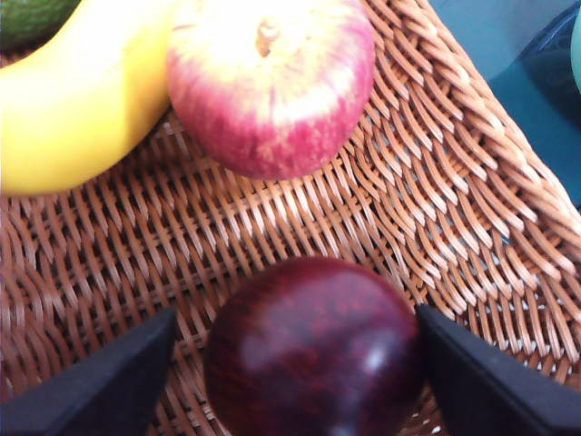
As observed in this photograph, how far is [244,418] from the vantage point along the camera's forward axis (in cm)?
10.1

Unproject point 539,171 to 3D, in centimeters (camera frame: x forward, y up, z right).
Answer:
(13.3, 1.5, 7.7)

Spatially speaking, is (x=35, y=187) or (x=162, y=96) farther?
(x=162, y=96)

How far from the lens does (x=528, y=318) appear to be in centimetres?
14.1

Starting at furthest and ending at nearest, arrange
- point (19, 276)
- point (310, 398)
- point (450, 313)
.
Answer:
point (450, 313) → point (19, 276) → point (310, 398)

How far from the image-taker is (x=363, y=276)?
113 mm

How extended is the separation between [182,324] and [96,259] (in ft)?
0.135

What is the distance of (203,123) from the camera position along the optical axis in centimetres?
12.6

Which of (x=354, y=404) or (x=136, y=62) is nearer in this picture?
(x=354, y=404)

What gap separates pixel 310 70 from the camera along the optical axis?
117mm

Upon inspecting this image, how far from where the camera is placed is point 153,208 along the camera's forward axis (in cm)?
16.6

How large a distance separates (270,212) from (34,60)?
94mm

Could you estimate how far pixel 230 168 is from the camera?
14.1 cm

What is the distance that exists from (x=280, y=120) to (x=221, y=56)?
0.025 metres

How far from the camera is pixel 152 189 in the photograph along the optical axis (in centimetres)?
16.8

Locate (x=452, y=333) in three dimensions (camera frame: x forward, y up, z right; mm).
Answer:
(101, -28, 38)

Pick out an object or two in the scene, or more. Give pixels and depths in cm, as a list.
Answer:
- green fruit (27, 14): 14.7 cm
- yellow banana (73, 109): 11.9 cm
- wicker basket (472, 209): 14.7 cm
- plum (313, 355): 10.0 cm
- red apple (273, 82): 11.6 cm

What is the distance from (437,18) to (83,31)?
0.392 feet
